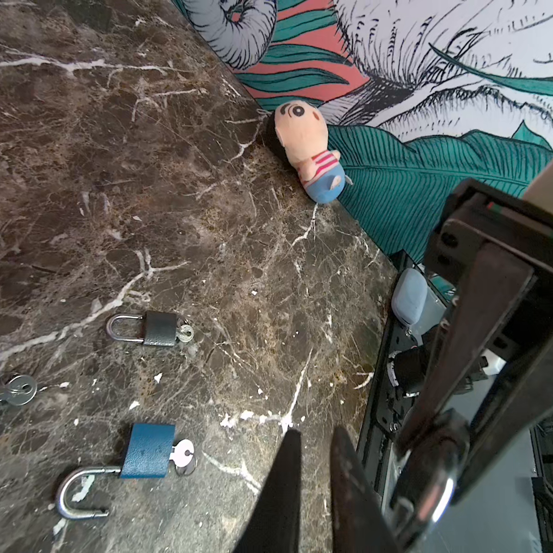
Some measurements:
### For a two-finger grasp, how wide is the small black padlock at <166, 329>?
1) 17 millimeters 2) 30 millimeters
2

